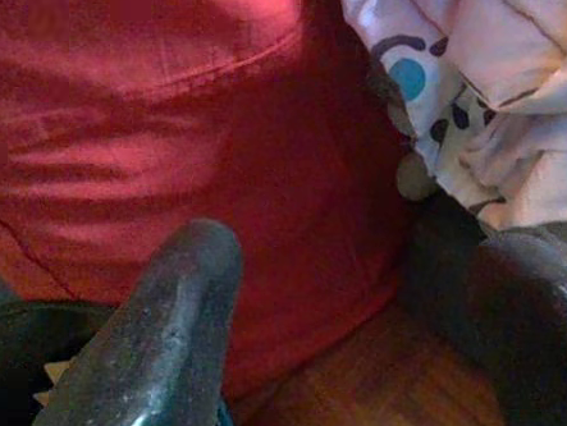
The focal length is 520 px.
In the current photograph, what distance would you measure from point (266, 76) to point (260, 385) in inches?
11.93

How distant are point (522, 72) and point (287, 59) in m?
0.112

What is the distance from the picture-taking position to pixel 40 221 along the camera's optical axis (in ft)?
0.781

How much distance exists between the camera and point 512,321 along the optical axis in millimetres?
82

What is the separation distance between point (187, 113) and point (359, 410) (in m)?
0.322

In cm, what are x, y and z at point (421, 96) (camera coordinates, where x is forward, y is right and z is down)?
(23.5, 6.3, -5.4)

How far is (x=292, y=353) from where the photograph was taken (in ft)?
1.446

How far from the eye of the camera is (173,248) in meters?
0.086

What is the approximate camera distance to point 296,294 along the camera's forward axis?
40.0 cm

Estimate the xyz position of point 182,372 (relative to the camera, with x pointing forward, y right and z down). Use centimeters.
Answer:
(6.4, -1.2, 2.0)

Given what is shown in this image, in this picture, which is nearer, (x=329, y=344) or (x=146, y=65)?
(x=146, y=65)

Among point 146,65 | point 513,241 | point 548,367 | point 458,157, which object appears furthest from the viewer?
point 458,157

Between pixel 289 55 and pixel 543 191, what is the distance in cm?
13.5

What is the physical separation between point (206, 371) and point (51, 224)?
0.637ft

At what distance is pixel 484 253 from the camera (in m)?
0.097

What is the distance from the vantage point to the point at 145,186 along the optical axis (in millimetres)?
252

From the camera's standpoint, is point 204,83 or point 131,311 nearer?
point 131,311

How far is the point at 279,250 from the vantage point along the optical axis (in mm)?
360

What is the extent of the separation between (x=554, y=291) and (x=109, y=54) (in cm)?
16.8

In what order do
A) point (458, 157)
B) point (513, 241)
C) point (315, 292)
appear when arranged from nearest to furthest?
point (513, 241), point (458, 157), point (315, 292)

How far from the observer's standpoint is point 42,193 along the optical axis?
22.4 cm

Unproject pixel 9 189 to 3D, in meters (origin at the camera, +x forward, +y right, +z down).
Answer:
(0.217, -0.111, -0.009)

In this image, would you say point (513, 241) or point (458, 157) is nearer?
point (513, 241)
